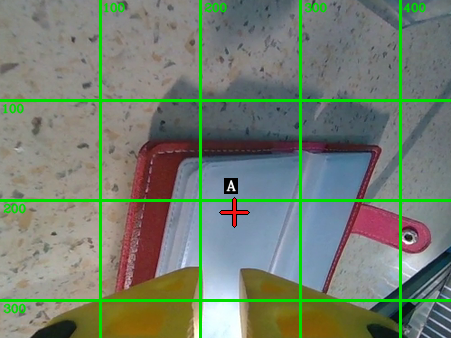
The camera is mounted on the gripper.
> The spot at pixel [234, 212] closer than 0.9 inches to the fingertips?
No
